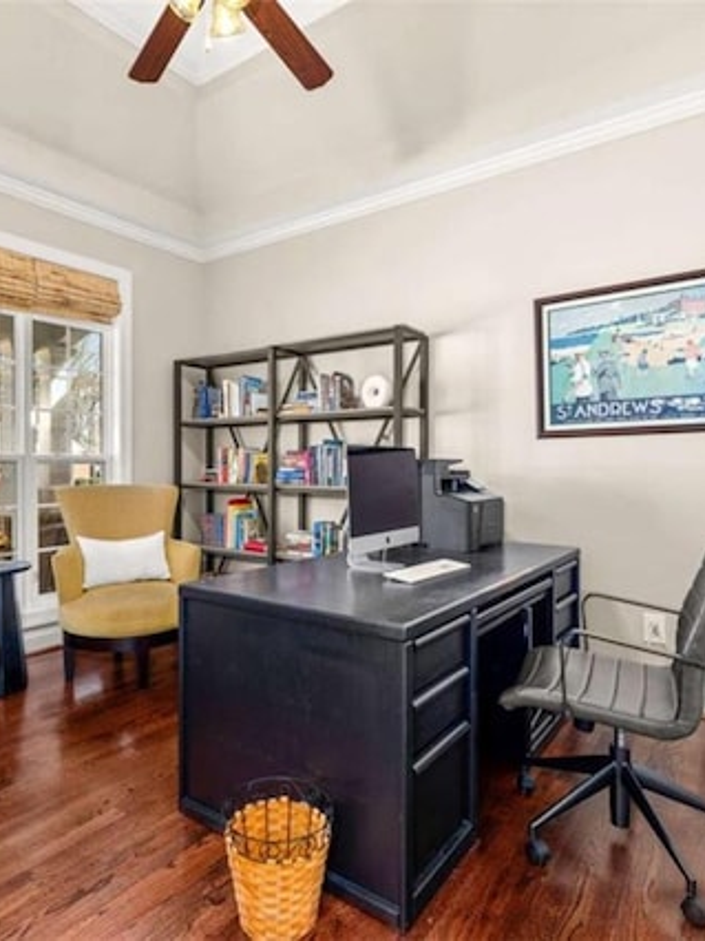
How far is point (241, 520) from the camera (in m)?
4.125
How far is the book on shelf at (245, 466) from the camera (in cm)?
412.9
